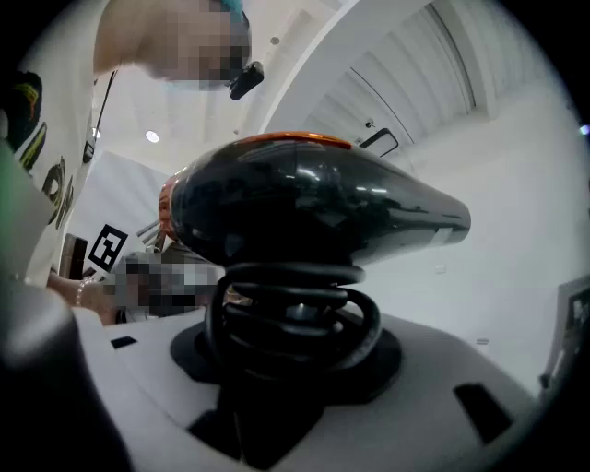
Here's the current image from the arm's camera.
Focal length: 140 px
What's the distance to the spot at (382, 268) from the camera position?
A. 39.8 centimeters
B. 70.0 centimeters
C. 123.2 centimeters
C.
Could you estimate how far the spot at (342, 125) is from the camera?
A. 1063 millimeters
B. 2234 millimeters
A.
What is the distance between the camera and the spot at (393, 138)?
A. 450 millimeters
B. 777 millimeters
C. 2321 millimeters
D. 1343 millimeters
B.
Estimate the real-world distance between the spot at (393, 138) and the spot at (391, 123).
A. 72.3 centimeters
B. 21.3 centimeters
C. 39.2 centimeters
C.
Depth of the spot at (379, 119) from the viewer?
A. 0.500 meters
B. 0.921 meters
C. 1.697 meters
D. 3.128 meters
B.
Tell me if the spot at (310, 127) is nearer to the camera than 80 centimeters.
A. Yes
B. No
B.
